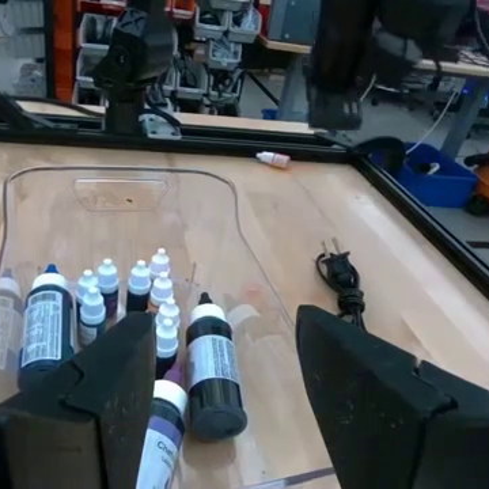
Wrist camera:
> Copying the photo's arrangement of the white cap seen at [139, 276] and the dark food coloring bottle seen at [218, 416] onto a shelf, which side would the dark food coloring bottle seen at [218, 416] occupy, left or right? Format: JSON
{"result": "right"}
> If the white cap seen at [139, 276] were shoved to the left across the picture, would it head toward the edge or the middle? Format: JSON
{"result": "the edge"}
